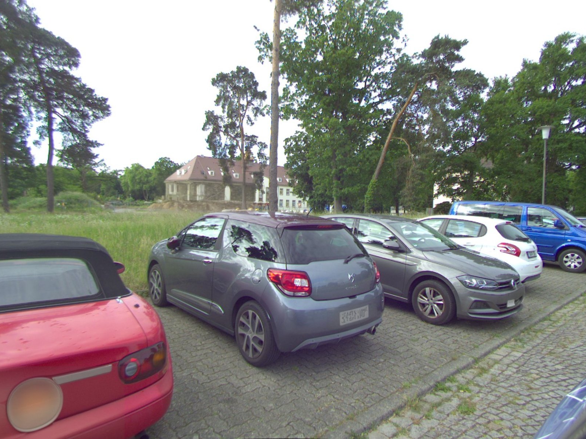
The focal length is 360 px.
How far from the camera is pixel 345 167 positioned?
42.1m

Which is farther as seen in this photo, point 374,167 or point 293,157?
point 293,157

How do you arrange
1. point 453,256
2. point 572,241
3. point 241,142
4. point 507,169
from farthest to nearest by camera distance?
point 241,142
point 507,169
point 572,241
point 453,256

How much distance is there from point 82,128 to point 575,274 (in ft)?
154

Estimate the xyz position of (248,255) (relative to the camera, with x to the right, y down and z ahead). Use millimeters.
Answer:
(-462, 359, 3739)

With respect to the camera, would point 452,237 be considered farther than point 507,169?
No

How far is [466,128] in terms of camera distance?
158 feet

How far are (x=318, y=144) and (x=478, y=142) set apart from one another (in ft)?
70.3

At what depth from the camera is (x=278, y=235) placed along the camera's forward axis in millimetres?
3729

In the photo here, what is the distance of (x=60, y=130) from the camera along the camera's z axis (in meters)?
40.8

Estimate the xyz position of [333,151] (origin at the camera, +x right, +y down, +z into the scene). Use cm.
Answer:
(496, -796, 4421)

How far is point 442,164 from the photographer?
151ft

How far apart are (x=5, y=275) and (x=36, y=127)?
40253mm

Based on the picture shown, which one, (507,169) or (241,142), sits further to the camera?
(241,142)

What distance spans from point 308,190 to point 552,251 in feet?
198

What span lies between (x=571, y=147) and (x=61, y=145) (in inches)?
2459

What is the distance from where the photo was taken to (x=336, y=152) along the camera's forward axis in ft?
138

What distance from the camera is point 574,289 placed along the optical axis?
7.78 metres

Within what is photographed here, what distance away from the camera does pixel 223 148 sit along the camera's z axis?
53169mm

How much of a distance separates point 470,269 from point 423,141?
37.9 meters

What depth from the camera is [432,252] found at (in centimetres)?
534

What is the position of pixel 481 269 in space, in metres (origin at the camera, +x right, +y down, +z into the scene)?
(2.56, 0.66, 5.01)

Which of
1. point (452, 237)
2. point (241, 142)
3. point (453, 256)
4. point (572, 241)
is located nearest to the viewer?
point (453, 256)
